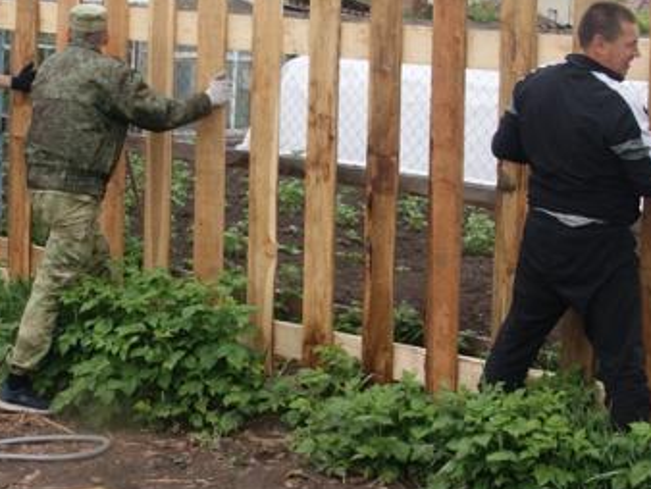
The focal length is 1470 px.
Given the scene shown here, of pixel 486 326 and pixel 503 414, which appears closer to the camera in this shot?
pixel 503 414

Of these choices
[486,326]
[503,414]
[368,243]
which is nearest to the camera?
[503,414]

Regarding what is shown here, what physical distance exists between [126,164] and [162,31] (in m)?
0.81

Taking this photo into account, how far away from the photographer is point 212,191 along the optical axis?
7588 millimetres

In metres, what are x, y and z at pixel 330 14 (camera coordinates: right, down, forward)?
(0.02, -1.08, 6.91)

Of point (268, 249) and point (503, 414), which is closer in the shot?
point (503, 414)

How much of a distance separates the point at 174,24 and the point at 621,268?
2924 millimetres

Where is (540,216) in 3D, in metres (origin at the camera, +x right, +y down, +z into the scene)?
(0.88, -0.11, 5.99)

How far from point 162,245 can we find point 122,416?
1.08m

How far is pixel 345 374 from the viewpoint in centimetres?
692

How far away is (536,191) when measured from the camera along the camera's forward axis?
603 centimetres

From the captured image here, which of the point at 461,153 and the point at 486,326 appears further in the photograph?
the point at 486,326

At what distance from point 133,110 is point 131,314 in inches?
39.6

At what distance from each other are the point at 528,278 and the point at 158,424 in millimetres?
2042

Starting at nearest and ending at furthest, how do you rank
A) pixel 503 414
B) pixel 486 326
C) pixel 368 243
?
pixel 503 414 → pixel 368 243 → pixel 486 326

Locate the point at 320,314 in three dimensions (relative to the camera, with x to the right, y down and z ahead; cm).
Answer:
(-2, 34, 711)

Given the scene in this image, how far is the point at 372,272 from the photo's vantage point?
685cm

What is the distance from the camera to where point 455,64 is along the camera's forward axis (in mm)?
6470

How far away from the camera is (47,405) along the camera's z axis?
7391 millimetres

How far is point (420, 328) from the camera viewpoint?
7317 mm

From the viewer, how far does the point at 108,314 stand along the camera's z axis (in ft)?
24.1

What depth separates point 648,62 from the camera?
598cm

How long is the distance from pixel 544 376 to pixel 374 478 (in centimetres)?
84
